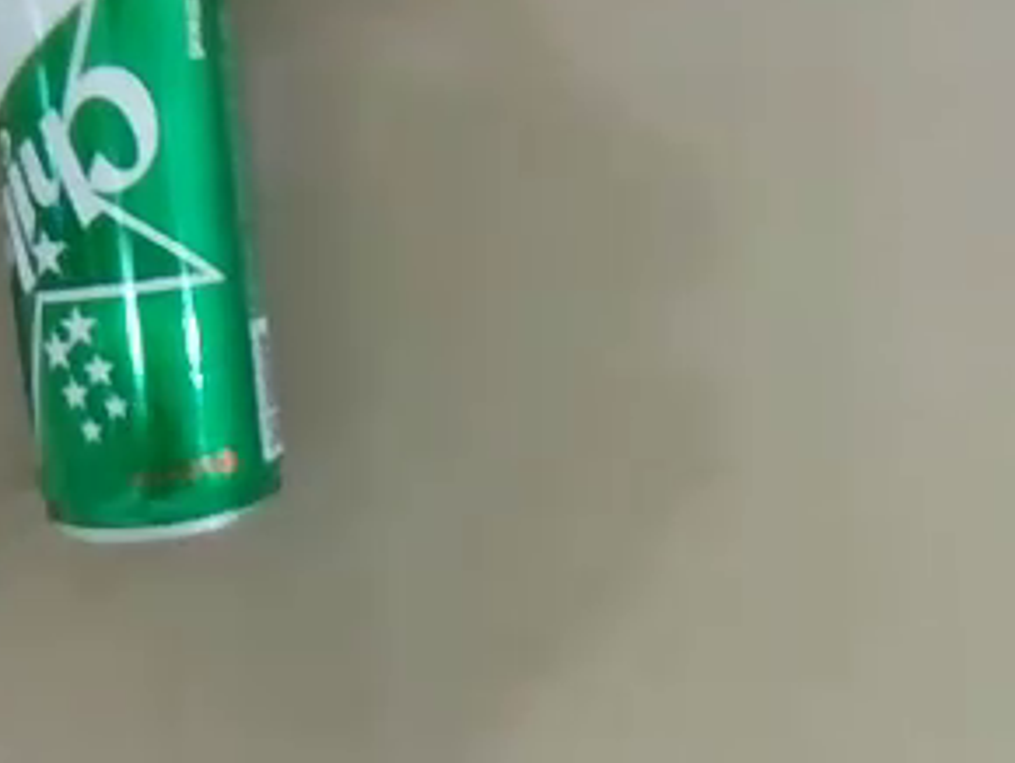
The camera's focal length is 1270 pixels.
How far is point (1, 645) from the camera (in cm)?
30.6
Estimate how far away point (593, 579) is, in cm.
31.7
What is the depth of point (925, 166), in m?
0.29
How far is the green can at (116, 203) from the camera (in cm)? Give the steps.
Real span ≈ 4.8 cm
Endpoints: (6, 215), (246, 189)
Span in the image = √((246 - 6)² + (215 - 189)²) = 241 px
Distance = focal length × real span / span in the image = 1270 × 4.8 / 241 = 25.3 cm
